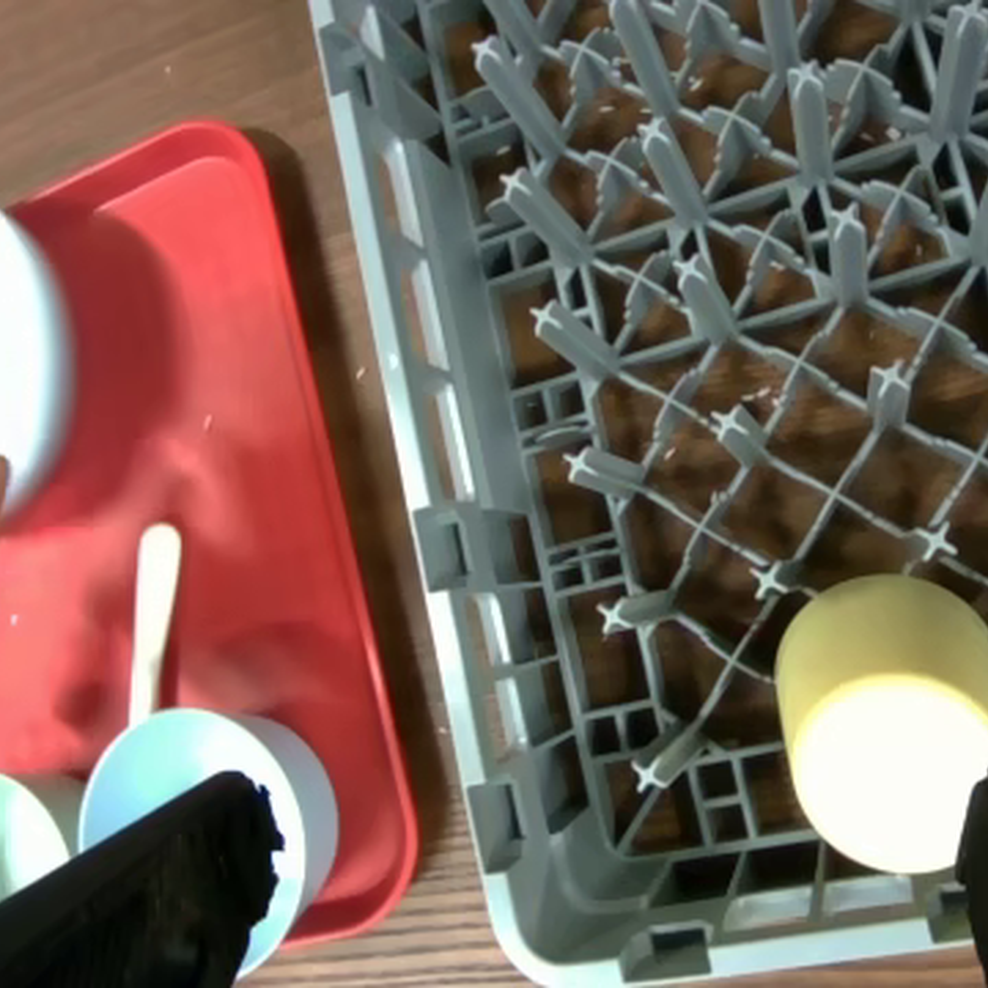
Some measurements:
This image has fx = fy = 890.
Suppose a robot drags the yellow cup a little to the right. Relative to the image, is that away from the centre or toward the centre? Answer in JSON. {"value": "away from the centre"}
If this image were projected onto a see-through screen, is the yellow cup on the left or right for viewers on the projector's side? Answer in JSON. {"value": "right"}
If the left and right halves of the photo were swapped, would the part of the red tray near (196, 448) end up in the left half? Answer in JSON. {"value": "no"}
